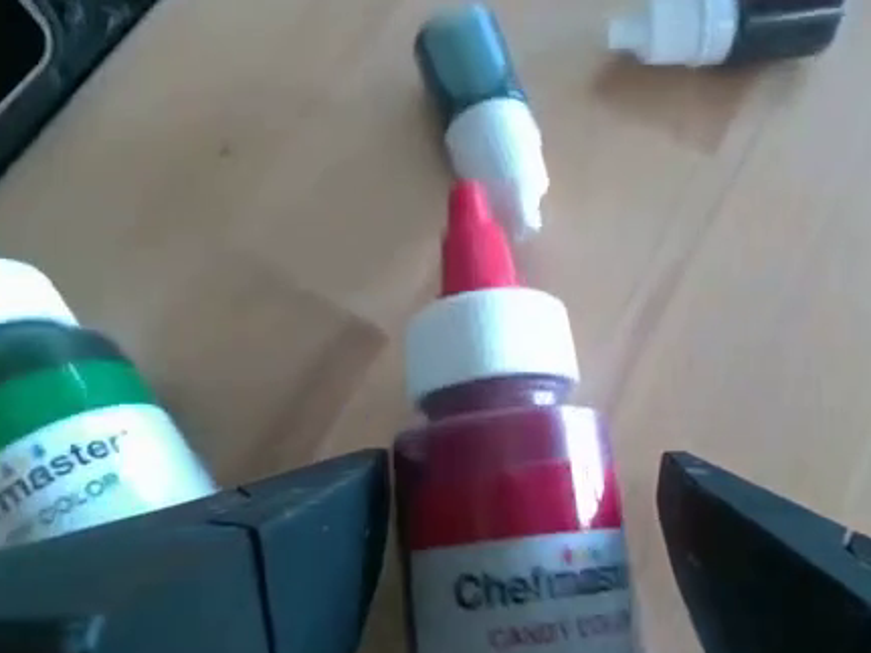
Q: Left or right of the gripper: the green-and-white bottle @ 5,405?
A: left
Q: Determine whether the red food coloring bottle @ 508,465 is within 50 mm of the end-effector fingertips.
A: Yes
